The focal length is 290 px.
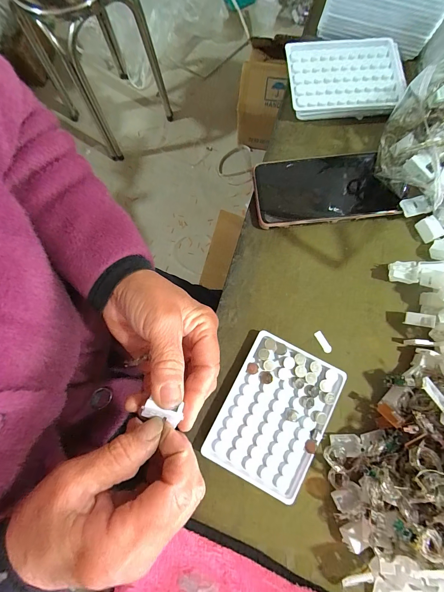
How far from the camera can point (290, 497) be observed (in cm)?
26.5

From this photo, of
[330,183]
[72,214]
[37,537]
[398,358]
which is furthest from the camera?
[330,183]

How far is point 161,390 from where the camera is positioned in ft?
0.66

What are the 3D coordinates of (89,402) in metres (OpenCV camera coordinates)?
(-0.152, 0.122, 0.337)

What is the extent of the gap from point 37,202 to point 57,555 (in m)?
0.25

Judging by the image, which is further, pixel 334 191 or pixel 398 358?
pixel 334 191

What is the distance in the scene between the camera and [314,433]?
0.900 feet

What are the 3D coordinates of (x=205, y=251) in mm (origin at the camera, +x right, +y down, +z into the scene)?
(-62, -168, 1108)

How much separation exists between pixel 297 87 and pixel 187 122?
1.01 m

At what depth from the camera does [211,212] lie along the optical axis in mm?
1123

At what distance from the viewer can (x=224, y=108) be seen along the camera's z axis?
1.16 metres

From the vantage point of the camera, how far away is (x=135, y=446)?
18.9 cm

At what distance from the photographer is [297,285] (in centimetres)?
31.4

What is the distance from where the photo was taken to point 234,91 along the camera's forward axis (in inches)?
45.14

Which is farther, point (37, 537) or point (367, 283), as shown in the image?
point (367, 283)

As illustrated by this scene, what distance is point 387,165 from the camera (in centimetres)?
29.5

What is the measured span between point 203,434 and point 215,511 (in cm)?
6.9

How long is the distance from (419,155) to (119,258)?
0.27 metres

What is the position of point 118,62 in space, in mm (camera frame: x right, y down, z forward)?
(-444, -1001, 1253)

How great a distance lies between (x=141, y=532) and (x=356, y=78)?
47.3cm

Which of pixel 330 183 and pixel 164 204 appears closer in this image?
pixel 330 183

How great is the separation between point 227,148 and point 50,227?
3.508 ft

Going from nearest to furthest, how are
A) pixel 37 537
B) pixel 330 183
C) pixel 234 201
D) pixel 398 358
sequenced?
pixel 37 537, pixel 398 358, pixel 330 183, pixel 234 201
